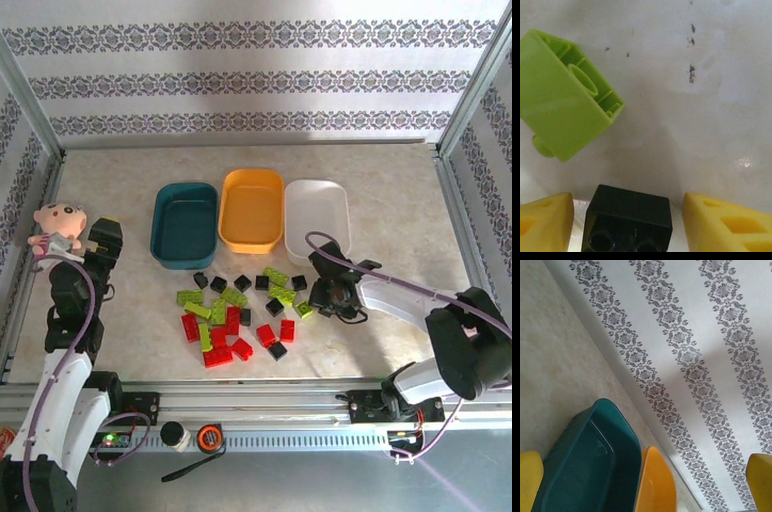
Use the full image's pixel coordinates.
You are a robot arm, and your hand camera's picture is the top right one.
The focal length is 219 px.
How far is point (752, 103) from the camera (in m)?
0.08
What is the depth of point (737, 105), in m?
0.08
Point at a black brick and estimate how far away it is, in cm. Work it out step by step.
Position in the image: (627, 215)
Edges: (585, 218), (671, 218)
Size in the image = 671 - 585 = 86 px
Actual size ≈ 3.1 cm
Distance from the camera = focal length * actual size / size in the image = 219 * 3.1 / 86 = 7.9 cm
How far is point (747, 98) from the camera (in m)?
0.08
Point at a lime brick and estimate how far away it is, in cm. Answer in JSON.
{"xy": [554, 94], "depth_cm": 5.7}
